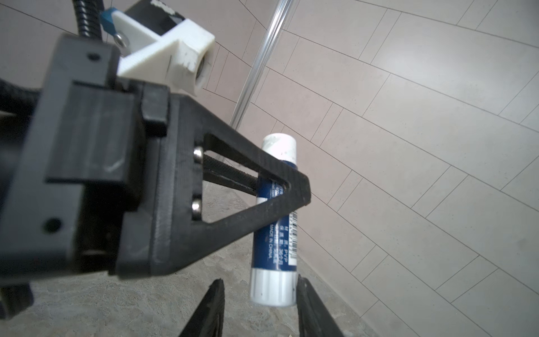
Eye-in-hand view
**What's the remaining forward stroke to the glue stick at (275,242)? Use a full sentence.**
Depth-wise, along the approach, the glue stick at (275,242) lies in front of the fingers by 1.2 cm.

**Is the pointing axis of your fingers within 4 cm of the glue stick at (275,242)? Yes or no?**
Yes.

